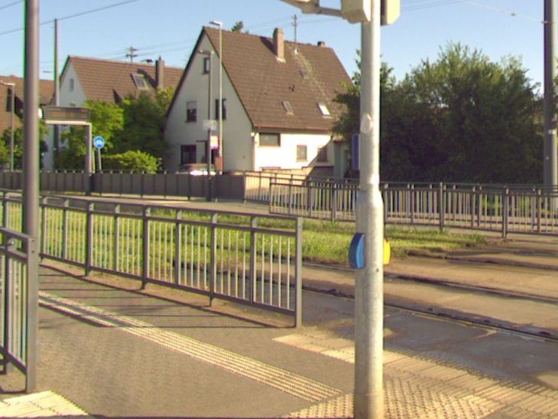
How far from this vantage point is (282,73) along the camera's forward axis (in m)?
50.7

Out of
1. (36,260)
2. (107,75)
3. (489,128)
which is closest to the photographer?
(36,260)

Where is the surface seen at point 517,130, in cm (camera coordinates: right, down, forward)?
(880, -279, 2667)

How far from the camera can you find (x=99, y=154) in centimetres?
4928

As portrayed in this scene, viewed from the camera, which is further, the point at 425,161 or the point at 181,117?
the point at 181,117

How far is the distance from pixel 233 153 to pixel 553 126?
91.0 ft

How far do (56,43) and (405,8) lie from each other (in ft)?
169

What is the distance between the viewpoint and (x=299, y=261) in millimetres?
11378

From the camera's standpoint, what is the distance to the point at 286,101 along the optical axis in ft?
160

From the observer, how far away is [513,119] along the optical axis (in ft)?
91.5

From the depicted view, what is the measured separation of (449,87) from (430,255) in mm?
17322

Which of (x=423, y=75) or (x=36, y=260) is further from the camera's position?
(x=423, y=75)

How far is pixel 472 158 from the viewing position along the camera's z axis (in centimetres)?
2783

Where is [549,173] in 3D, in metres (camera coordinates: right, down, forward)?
(8.21, -1.01, 21.91)

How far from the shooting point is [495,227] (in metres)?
16.7

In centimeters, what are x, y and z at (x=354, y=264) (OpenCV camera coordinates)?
(109, 75, 1078)

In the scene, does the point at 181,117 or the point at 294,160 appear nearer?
the point at 294,160

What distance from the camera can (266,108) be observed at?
155 ft

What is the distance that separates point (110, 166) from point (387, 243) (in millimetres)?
37133

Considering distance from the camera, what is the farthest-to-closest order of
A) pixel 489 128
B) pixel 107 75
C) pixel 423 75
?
pixel 107 75 > pixel 423 75 > pixel 489 128

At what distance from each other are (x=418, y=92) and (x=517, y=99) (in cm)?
449

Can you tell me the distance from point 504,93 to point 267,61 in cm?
2535

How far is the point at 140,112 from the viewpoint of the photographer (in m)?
49.3
